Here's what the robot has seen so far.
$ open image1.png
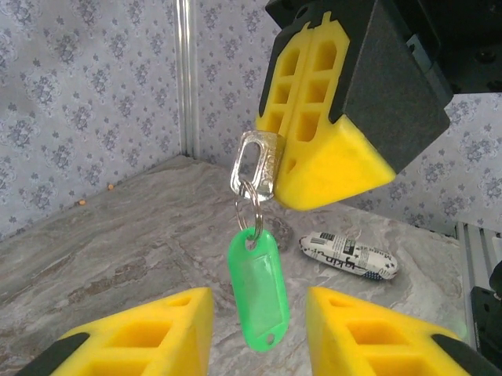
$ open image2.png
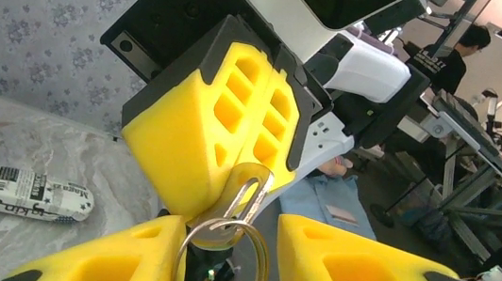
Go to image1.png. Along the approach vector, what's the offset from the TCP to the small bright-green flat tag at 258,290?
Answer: 0.016 m
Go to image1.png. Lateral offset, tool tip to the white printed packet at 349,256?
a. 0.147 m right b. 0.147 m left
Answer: a
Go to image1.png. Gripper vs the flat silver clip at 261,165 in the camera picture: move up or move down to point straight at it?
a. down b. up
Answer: b
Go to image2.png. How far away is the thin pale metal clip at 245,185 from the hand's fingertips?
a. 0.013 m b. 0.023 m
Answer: a
